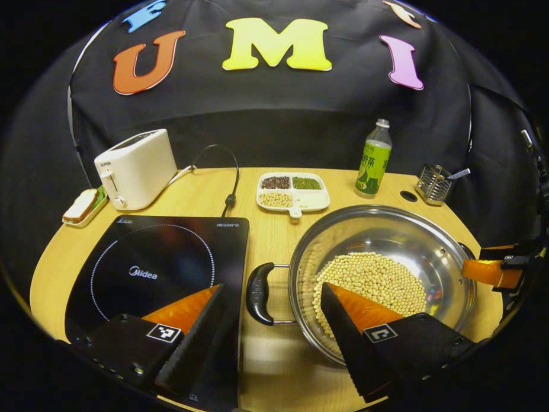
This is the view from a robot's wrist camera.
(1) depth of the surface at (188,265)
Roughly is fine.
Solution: 22 centimetres or so.
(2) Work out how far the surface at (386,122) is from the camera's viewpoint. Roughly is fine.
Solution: About 33 centimetres from the camera.
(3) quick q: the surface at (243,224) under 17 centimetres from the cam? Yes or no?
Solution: no
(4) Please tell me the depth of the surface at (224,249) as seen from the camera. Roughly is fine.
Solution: Maybe 24 centimetres.
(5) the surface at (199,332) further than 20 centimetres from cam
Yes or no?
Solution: no
